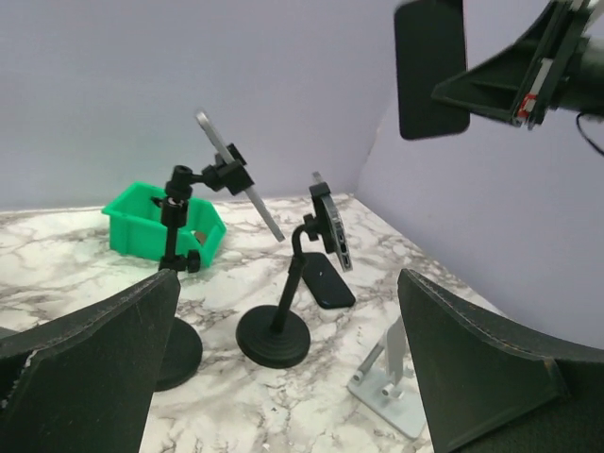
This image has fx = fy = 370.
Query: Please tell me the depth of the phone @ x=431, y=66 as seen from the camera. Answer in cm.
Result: 37.7 cm
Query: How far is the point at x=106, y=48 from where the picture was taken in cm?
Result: 57.8 cm
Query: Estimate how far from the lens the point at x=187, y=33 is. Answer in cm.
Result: 63.3 cm
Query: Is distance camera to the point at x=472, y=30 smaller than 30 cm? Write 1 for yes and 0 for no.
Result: 0
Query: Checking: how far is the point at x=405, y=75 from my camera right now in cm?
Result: 38.9 cm
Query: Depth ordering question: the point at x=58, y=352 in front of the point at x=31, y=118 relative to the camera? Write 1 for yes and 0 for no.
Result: 1
